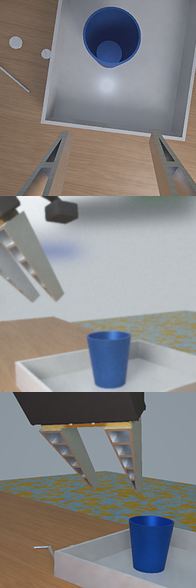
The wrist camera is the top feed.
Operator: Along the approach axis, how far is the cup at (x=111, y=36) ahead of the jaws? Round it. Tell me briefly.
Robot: That'd be 19cm.
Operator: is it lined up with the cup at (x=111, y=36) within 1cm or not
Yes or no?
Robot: no
